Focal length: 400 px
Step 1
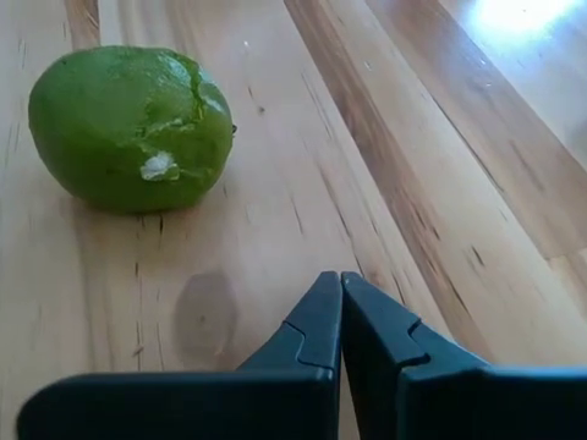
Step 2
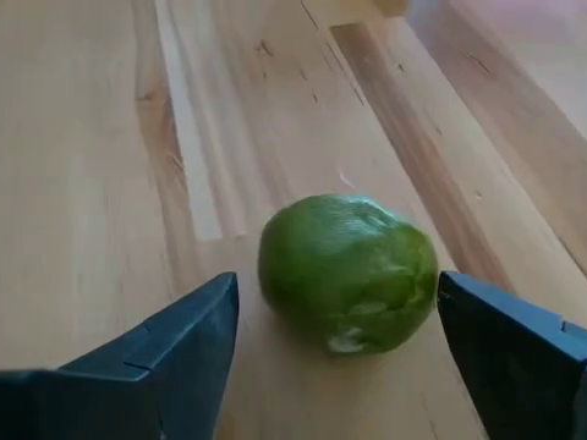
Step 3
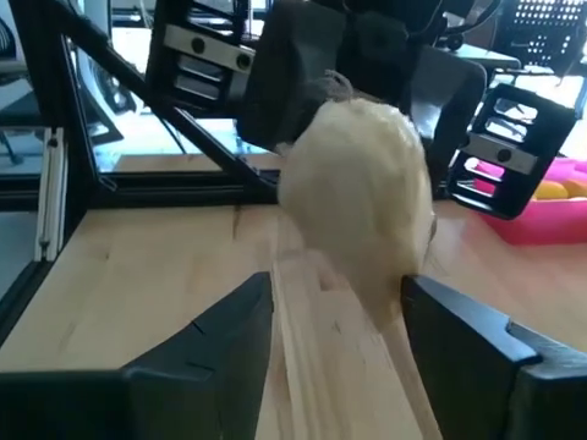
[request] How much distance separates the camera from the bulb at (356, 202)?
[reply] 0.105 meters
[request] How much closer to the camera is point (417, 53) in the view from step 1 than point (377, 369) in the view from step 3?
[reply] 0.128 meters
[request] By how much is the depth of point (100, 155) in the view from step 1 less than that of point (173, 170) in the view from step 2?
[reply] 0.057 meters
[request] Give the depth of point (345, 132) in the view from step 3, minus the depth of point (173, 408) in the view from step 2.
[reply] 0.038 meters
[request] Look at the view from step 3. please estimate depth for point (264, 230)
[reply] 0.494 meters
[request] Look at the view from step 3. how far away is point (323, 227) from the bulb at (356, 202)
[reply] 0.012 meters
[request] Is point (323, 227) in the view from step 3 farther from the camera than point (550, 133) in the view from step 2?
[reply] no
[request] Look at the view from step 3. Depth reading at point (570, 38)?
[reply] 2.067 meters
